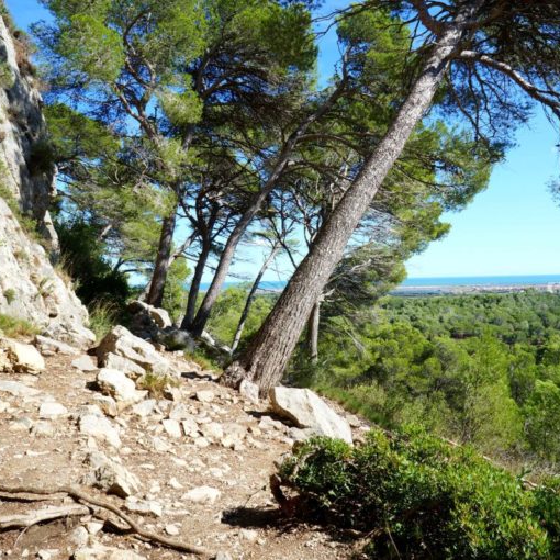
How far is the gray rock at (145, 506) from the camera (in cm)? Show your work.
Edges: (124, 503), (162, 510)
Real size ≈ 22.5 cm
Apparent size = √((162 - 124)² + (510 - 503)²) = 39 px
Focal length ≈ 400 px
Depth = focal length · real size / apparent size = 400 · 22.5 / 39 = 230.8 cm
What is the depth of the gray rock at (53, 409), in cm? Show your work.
Edges: (38, 412), (68, 412)
Real size ≈ 22.3 cm
Apparent size = 68 - 38 = 30 px
Depth = focal length · real size / apparent size = 400 · 22.3 / 30 = 297.3 cm
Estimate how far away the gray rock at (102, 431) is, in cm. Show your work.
Edges: (77, 420), (121, 440)
Real size ≈ 35.0 cm
Apparent size = √((121 - 77)² + (440 - 420)²) = 48 px
Depth = focal length · real size / apparent size = 400 · 35.0 / 48 = 291.7 cm
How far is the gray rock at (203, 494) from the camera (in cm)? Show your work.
Edges: (182, 495), (220, 495)
Real size ≈ 24.9 cm
Apparent size = 220 - 182 = 38 px
Depth = focal length · real size / apparent size = 400 · 24.9 / 38 = 262.1 cm
